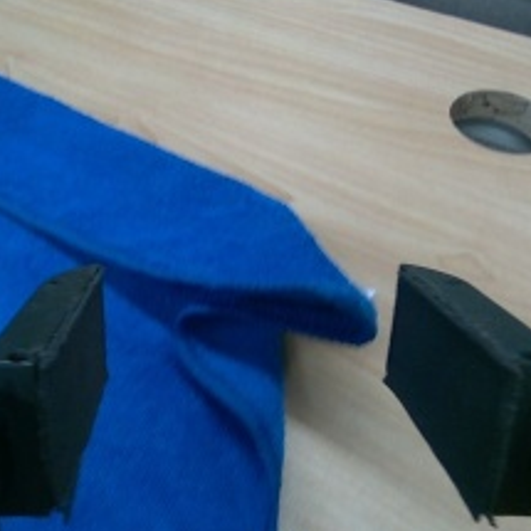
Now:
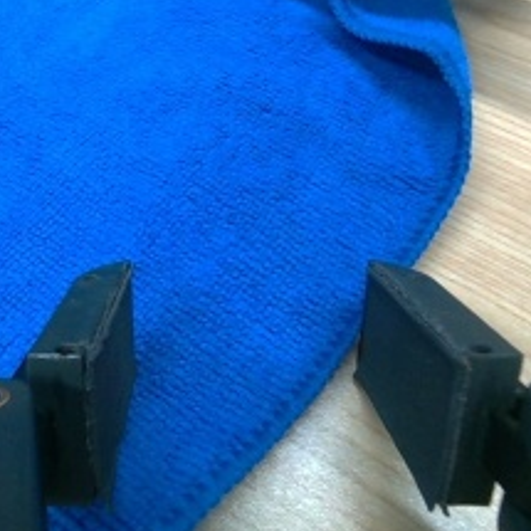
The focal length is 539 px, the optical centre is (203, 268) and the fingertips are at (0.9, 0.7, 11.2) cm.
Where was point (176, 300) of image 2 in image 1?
out of view
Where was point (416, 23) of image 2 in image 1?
[245, 371]
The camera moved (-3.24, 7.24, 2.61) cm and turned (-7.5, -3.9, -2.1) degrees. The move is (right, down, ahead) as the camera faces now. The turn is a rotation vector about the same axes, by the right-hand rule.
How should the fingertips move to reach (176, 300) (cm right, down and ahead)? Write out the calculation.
Match in image 1: out of view, so can't triangulate
Depth by eye ≈ 10.1 cm
Right of the camera = (x - centre x) · depth / focal length = (176 - 203) · 10.1 / 539 = -0.5 cm
Down from the camera = (y - centre y) · depth / focal length = (300 - 268) · 10.1 / 539 = 0.6 cm
Offset = (right, down, depth) - fingertips = (-0.5, 0.6, 10.1) - (0.9, 0.7, 11.2) = (-1.4, -0.1, -1.1) cm
Would the fingertips close on that exact spot? yes
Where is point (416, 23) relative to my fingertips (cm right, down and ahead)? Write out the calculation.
Match in image 1: (245, 371)
Lens distortion: small
With the camera's turn undone = (245, 371) rotated by (7.5, 3.9, 2.1) degrees = (279, 302)
Disparity in y = 302 - 23 = 279 px
Pixels from centre = 302 - 268 = 34 px
Depth = (focal length · move down - pixels from centre · move ahead) / disparity = (539 · 7.24 - 34 · 2.61) / 279 = (3902.36 - 88.74) / 279 = 3813.62 / 279 = 13.7 cm
Right of the camera = (x - centre x) · depth / focal length = (416 - 203) · 13.7 / 539 = 5.4 cm
Down from the camera = (y - centre y) · depth / focal length = (23 - 268) · 13.7 / 539 = -6.2 cm
Offset = (right, down, depth) - fingertips = (5.4, -6.2, 13.7) - (0.9, 0.7, 11.2) = (4.5, -6.9, 2.5) cm
Would the fingertips close on that exact spot? no
